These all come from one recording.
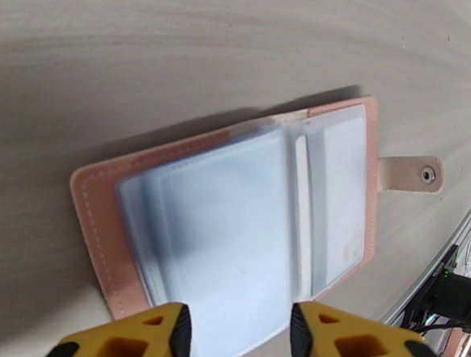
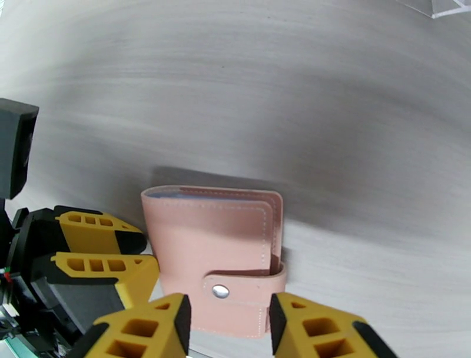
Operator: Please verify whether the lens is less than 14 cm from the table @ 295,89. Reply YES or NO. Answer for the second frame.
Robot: YES
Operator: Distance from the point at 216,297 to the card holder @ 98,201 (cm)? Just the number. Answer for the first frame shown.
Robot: 5.7
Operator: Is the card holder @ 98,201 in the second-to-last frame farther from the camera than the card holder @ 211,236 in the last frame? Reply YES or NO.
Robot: NO
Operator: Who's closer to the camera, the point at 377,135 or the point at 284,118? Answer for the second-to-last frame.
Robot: point at 284,118
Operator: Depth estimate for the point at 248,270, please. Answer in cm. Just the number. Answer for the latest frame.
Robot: 12.5
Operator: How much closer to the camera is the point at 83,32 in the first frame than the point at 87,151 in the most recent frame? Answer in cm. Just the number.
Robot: 7.6
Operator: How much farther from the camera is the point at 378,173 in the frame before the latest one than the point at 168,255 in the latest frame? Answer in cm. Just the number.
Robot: 6.3
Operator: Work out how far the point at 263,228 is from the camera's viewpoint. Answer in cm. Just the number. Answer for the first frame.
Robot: 13.0
